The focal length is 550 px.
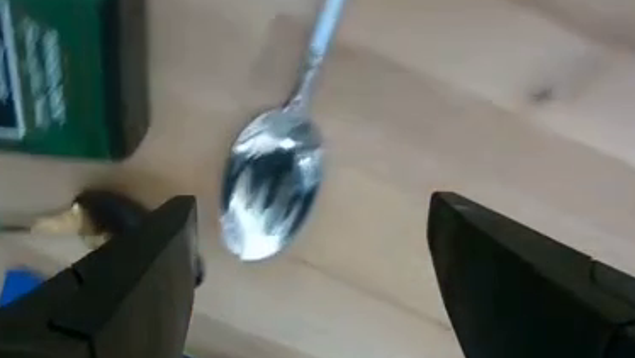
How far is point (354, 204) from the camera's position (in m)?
0.214

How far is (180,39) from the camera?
0.603 feet

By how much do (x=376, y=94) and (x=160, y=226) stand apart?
120mm

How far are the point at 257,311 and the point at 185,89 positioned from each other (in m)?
0.103

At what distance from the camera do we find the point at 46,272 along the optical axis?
23.3 centimetres

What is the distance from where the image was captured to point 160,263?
79mm

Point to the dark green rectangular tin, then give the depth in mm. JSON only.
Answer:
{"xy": [0, 61], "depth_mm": 157}

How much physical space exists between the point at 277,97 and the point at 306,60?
0.017 meters

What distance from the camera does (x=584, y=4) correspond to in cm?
17.7

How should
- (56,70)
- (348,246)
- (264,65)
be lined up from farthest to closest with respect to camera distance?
(348,246) → (264,65) → (56,70)

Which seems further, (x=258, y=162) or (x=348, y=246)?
(x=348, y=246)

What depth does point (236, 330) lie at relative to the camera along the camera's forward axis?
0.245 metres

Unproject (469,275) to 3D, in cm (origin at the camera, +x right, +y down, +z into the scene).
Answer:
(2.4, 1.5, 9.3)

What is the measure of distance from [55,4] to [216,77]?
59 millimetres

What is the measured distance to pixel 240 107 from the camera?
19.5cm

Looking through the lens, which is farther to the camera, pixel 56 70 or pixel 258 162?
pixel 258 162

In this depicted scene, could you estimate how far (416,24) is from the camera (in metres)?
0.181

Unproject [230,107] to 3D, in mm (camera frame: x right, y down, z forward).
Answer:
(-32, -26, 195)
